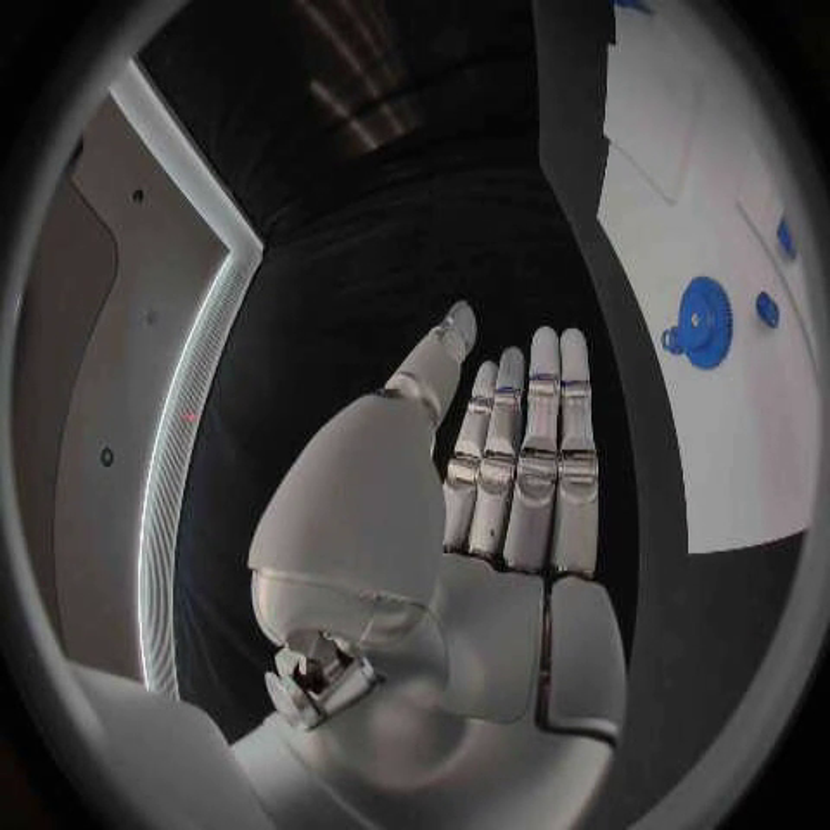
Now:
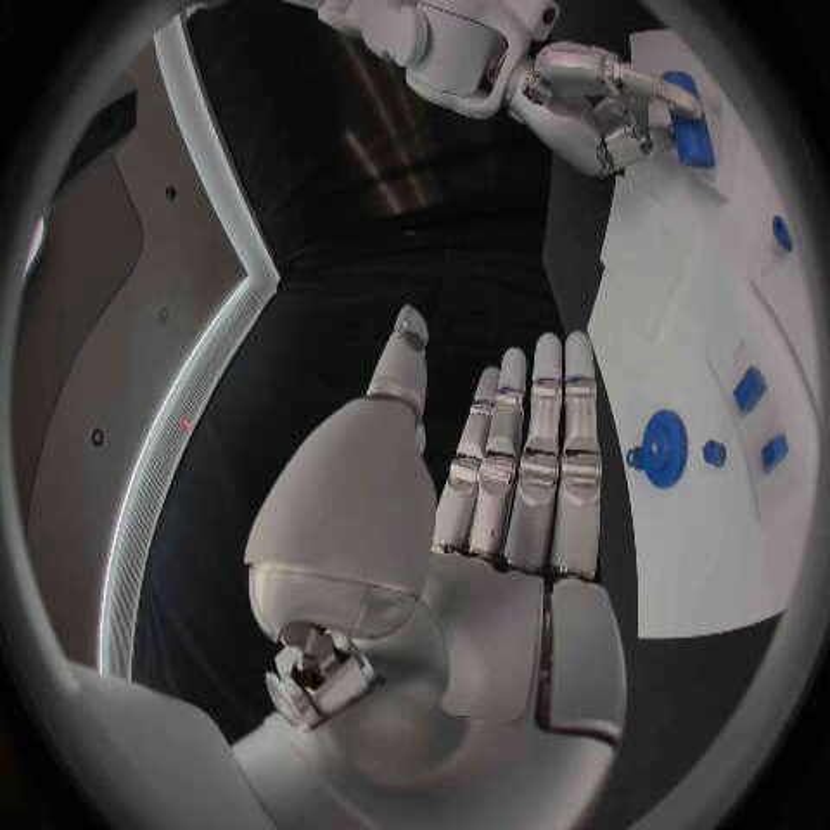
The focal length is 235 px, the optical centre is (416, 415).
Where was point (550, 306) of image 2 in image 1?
[556, 215]
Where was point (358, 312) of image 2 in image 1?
[348, 257]
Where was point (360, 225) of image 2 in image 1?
[339, 170]
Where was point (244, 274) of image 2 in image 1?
[226, 250]
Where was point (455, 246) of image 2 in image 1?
[442, 170]
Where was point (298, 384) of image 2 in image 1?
[295, 344]
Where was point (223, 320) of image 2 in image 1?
[213, 304]
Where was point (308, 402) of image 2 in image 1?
[308, 359]
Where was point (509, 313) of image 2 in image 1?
[508, 229]
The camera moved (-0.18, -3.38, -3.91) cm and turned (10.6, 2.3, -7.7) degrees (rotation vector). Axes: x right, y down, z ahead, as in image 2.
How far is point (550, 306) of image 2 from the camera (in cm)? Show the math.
Same point in image 1: (556, 215)
Lens distortion: too large to triangulate
Estimated depth ≈ 85.8 cm
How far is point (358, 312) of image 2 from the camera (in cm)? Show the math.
Same point in image 1: (348, 257)
Lens distortion: too large to triangulate
Estimated depth ≈ 112.1 cm
